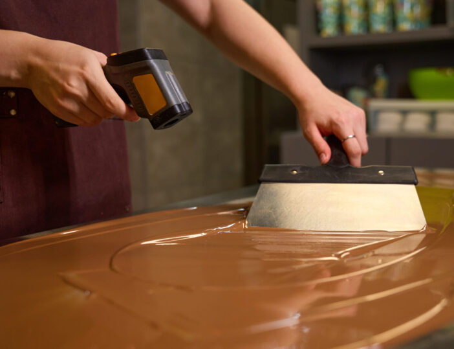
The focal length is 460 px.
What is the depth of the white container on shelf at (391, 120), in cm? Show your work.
Endpoints: (376, 121), (402, 121)
Actual size ≈ 11.6 cm
Size in the image = 402 - 376 = 26 px
Depth = focal length × actual size / size in the image = 460 × 11.6 / 26 = 205.2 cm
